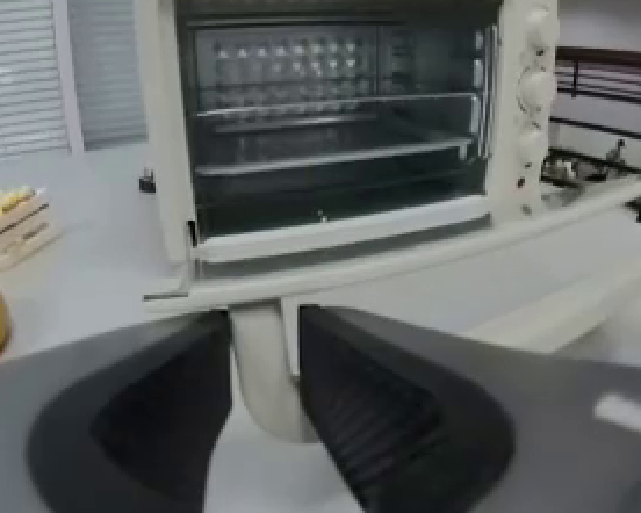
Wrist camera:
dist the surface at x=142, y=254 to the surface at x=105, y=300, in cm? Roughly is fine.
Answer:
8cm
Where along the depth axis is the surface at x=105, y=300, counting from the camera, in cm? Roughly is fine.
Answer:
27cm
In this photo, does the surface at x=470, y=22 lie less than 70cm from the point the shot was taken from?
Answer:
yes
